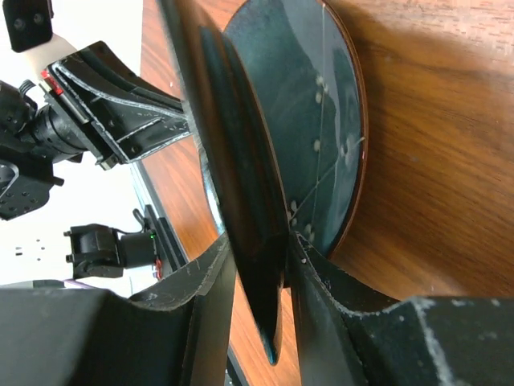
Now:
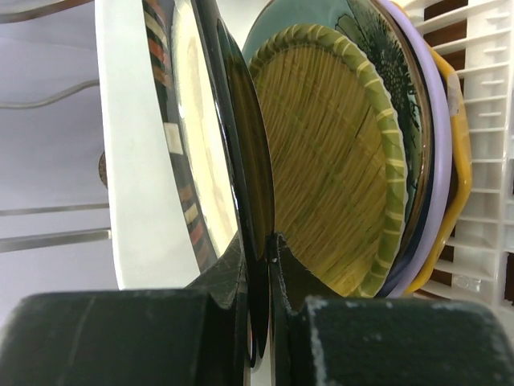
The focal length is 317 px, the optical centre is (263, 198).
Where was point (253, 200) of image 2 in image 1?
moved
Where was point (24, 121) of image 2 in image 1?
out of view
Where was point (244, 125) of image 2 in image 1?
moved
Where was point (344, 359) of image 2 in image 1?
on the gripper
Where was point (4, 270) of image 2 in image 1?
out of view
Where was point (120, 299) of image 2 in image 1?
on the gripper
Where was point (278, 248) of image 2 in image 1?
on the gripper
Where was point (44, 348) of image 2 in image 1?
on the gripper
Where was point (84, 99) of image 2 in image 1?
out of view
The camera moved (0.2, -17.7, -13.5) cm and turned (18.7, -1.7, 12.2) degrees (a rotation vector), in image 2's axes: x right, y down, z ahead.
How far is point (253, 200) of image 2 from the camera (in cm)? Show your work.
Same point in image 1: it moved, so can't triangulate
Estimated depth ≈ 10.4 cm
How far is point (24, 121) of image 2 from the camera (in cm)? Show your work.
Same point in image 1: out of view, so can't triangulate
Estimated depth ≈ 62.7 cm
